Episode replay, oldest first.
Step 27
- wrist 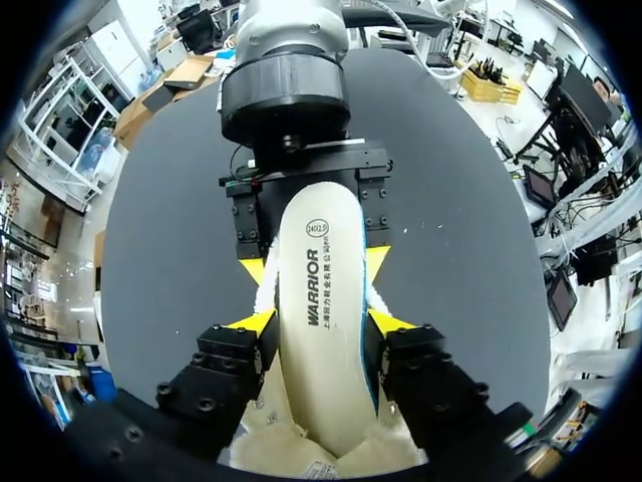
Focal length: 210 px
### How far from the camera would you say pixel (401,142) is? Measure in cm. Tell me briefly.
Depth: 22.7 cm.

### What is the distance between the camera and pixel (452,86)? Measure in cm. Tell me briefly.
Roughly 113.5 cm from the viewpoint.

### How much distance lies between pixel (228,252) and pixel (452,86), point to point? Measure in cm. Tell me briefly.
About 189.3 cm.

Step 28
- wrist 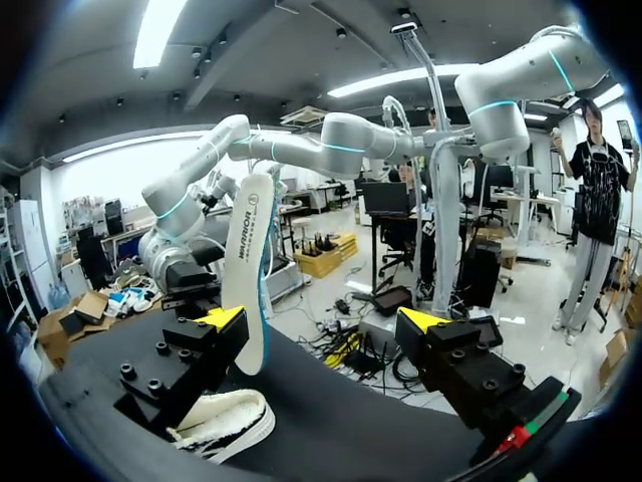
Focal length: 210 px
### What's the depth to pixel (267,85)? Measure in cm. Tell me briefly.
Depth: 360.7 cm.

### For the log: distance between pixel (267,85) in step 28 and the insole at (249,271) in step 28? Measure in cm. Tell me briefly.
Roughly 482.8 cm in a straight line.

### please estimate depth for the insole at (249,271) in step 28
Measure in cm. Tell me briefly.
It's roughly 20.5 cm from the lens.

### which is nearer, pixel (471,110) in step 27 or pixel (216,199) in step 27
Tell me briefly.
Closer: pixel (216,199) in step 27

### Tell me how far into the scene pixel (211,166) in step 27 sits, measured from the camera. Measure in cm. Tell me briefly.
I'd estimate 24.7 cm.

